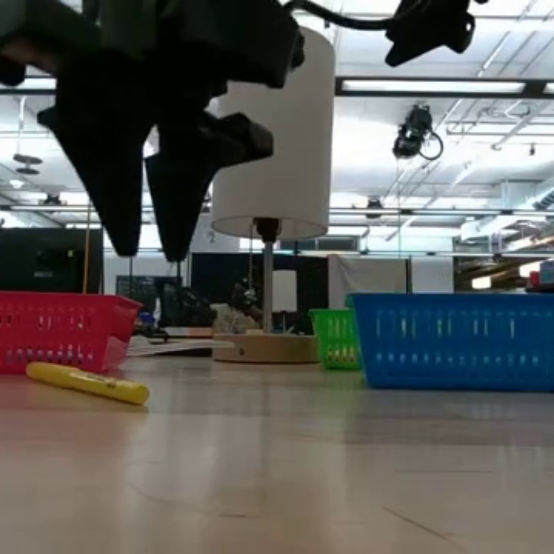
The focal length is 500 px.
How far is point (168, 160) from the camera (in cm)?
30.3
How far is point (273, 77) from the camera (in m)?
0.261
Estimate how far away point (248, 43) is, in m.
0.227
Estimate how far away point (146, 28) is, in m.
0.244
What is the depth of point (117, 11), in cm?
25.7
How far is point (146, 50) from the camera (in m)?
0.243
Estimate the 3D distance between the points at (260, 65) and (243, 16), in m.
0.027
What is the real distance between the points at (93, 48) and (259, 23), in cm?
7.4
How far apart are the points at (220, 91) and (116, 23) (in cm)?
6.4
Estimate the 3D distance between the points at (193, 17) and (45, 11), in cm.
7.1
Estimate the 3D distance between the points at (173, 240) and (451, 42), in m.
0.391
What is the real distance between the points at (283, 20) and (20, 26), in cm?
11.8
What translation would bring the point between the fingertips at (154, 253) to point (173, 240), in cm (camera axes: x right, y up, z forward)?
0.7, 0.8, 1.7
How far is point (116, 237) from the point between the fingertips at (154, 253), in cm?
2.4
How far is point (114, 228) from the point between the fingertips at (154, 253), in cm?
2.7
